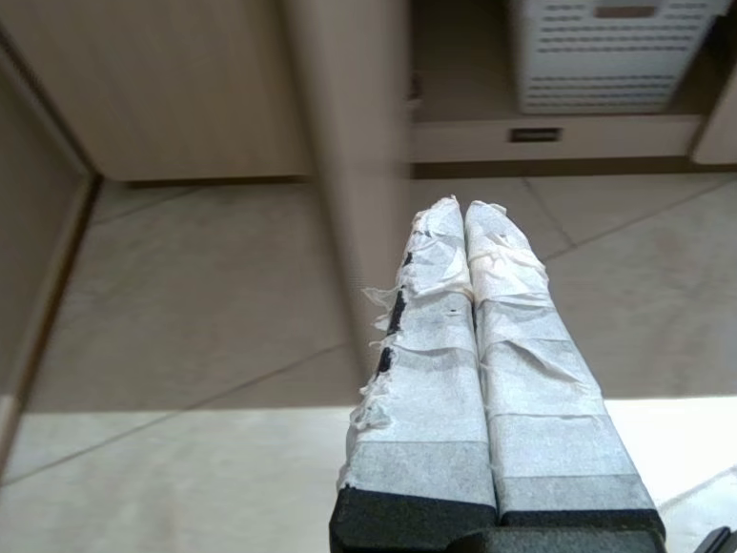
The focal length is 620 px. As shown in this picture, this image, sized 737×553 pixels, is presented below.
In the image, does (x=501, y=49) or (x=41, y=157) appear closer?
(x=41, y=157)

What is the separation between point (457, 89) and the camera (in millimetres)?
909

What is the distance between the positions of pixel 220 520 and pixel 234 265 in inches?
13.17

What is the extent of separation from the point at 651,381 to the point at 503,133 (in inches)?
14.80

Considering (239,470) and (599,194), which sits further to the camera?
(599,194)

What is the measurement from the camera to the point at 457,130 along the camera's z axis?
83.5cm

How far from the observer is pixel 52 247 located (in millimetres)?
855

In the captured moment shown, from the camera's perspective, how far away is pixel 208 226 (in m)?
0.91

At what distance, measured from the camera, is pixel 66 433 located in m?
0.76

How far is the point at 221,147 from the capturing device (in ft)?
2.77

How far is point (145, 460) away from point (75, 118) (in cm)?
43.5

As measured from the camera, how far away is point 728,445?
687mm

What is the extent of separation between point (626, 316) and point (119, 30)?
0.69 meters

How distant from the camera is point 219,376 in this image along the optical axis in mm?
787

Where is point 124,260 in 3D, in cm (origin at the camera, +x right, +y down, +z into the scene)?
(-34.1, -2.3, 89.2)

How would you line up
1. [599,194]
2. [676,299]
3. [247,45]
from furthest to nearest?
[599,194]
[676,299]
[247,45]

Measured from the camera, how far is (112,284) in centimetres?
87.2

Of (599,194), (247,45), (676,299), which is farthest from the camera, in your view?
(599,194)

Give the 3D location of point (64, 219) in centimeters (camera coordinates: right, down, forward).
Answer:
(-42.1, -7.9, 88.5)

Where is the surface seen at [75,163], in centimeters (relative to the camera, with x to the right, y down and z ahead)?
(-41.6, -16.2, 90.6)

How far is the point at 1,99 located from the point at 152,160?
18.7 centimetres

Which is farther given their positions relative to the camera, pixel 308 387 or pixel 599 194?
pixel 599 194

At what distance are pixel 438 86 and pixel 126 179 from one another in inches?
18.69
